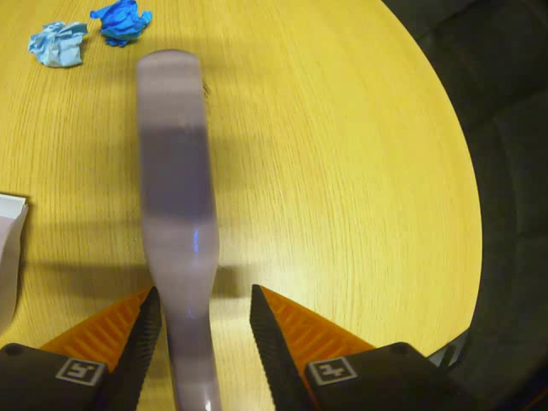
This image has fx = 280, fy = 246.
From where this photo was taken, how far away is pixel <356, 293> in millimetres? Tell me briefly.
Maybe 195 mm.

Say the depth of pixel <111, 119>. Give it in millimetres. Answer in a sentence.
Its depth is about 151 mm.

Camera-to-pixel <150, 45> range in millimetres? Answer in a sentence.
Its depth is about 162 mm.

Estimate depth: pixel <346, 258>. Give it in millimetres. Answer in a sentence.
It's about 194 mm away.

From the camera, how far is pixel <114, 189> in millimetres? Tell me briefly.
149 mm or so.

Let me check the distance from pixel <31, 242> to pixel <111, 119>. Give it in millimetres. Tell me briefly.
Best guess: 115 mm.

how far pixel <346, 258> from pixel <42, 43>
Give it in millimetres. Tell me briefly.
Estimated: 304 mm.

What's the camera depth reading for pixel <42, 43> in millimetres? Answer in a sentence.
It's roughly 113 mm from the lens.

